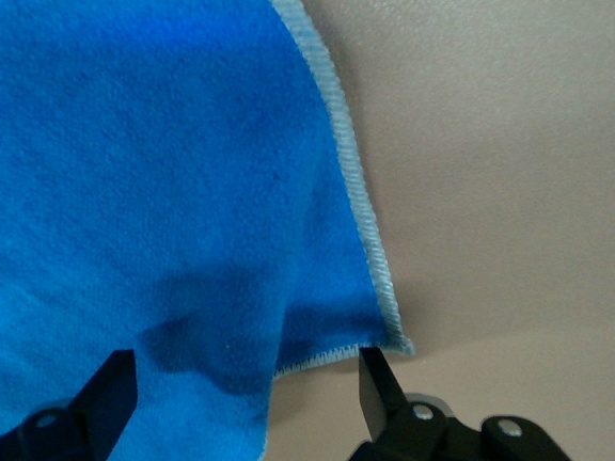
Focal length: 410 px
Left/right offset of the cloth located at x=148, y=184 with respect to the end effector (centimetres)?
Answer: Should be 2.8cm left.
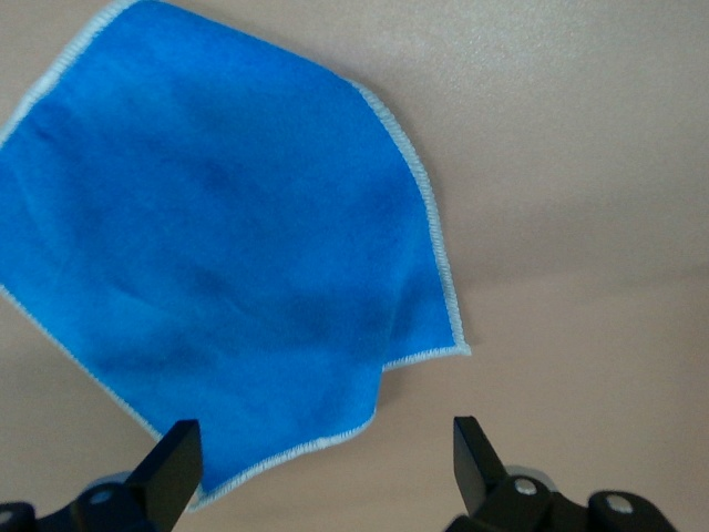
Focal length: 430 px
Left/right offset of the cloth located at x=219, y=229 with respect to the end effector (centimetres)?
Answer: Should be 6.0cm left.
